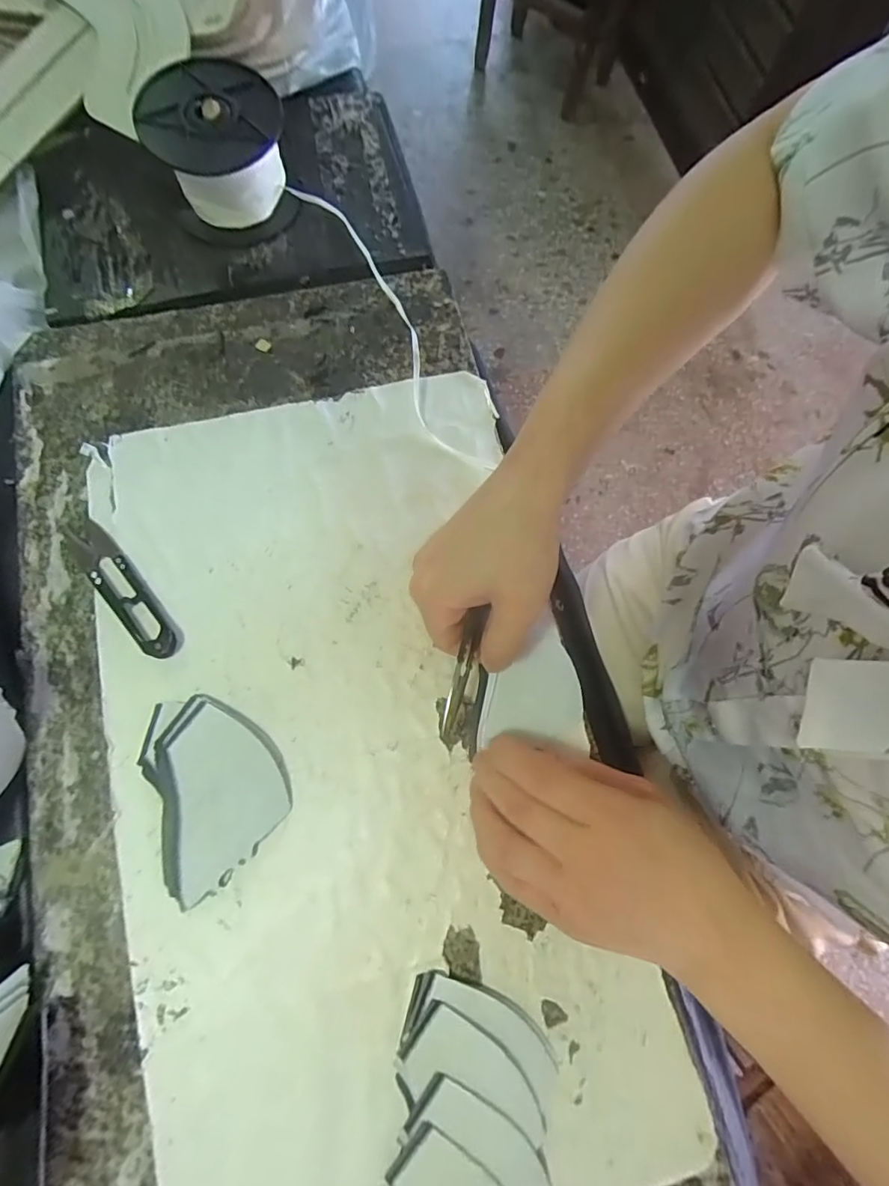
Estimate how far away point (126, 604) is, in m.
0.309
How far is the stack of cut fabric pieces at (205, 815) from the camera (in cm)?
28.3
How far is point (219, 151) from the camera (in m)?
0.354
